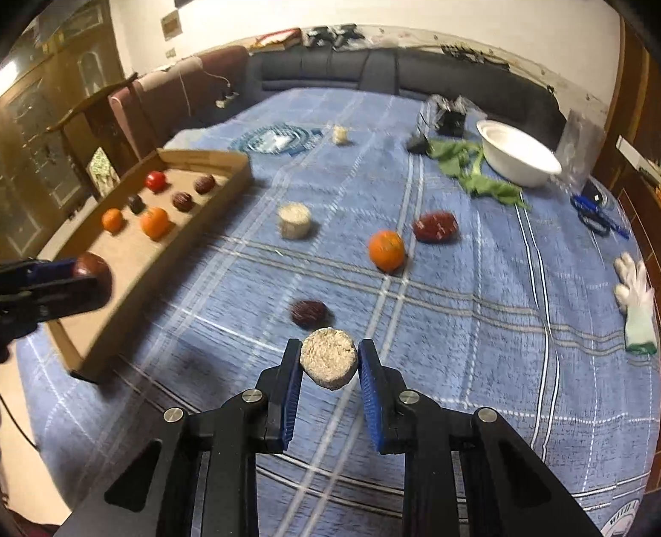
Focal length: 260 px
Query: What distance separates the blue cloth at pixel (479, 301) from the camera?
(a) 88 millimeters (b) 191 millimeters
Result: (b) 191 millimeters
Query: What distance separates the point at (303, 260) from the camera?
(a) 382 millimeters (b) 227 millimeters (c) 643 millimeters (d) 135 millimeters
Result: (b) 227 millimeters
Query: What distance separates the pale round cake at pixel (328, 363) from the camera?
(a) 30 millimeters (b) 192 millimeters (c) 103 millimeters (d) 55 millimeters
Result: (c) 103 millimeters
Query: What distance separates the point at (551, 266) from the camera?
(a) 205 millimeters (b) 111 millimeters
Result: (a) 205 millimeters
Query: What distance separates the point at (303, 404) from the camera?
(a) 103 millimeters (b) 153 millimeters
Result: (b) 153 millimeters
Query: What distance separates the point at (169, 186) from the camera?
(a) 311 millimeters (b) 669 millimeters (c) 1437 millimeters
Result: (a) 311 millimeters
